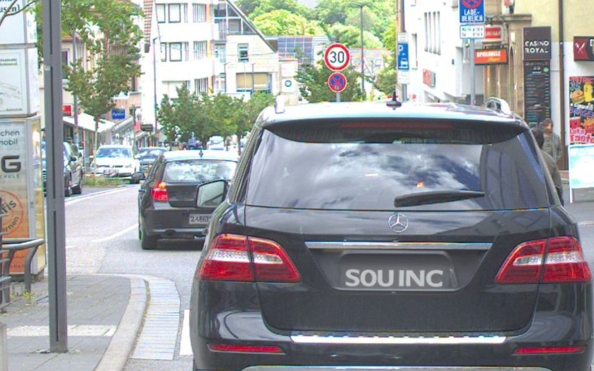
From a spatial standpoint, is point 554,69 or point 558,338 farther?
point 554,69

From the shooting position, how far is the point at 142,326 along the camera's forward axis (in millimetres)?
17826

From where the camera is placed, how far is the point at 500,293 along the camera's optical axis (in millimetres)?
9571

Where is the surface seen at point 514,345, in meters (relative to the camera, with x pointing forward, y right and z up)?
(9.62, 0.96, -0.71)

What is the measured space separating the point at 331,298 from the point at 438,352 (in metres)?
0.54

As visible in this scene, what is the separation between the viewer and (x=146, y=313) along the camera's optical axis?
1945 centimetres

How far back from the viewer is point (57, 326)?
18.2 meters

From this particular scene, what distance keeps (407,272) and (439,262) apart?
148 millimetres

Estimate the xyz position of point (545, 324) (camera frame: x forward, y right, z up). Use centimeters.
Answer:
(957, 109, -61)

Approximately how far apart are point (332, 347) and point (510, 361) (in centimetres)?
79

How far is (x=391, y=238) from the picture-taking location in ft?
31.5

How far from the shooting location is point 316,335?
9588 millimetres

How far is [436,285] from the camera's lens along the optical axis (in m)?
9.61

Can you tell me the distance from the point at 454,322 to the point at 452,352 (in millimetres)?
194

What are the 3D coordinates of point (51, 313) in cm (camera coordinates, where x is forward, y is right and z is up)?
(1934, -216, -112)

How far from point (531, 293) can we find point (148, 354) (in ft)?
22.3

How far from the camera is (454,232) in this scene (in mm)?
9631

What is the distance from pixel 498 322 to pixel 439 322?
275 mm

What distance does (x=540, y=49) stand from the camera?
5283cm

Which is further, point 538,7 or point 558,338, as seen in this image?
point 538,7
